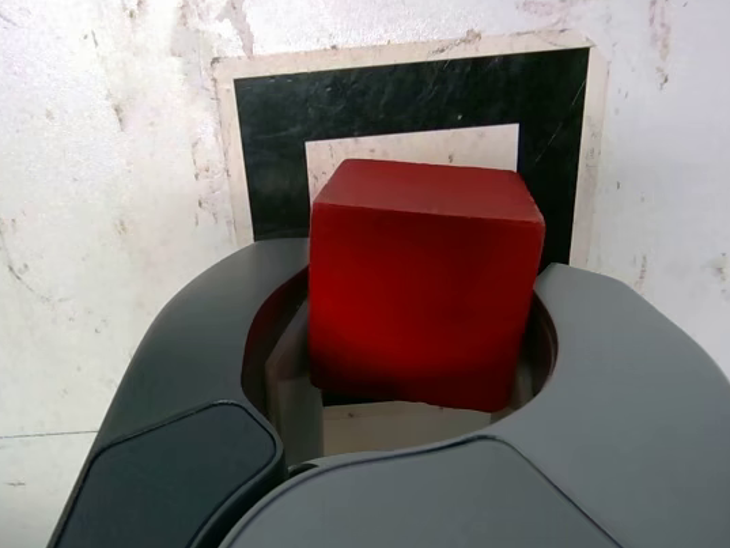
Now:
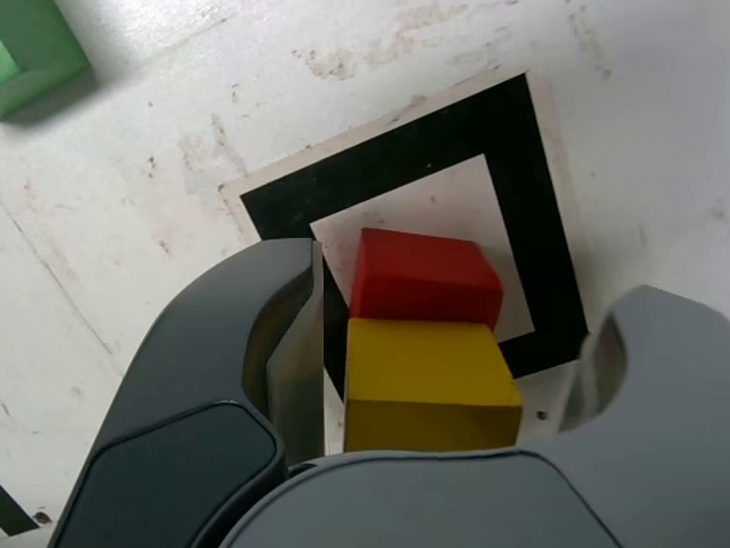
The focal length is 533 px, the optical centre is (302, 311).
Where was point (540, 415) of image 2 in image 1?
hidden
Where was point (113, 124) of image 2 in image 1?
out of view
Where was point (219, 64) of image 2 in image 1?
out of view
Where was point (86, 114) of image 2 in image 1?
out of view
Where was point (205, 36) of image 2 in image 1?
out of view
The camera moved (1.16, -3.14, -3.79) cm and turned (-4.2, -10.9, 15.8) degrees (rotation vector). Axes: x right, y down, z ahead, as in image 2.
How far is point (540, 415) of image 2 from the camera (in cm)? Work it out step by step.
Same point in image 1: hidden, so can't triangulate
Estimated depth ≈ 21.5 cm
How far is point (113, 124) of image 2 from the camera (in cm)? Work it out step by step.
Same point in image 1: out of view, so can't triangulate
Estimated depth ≈ 17.3 cm
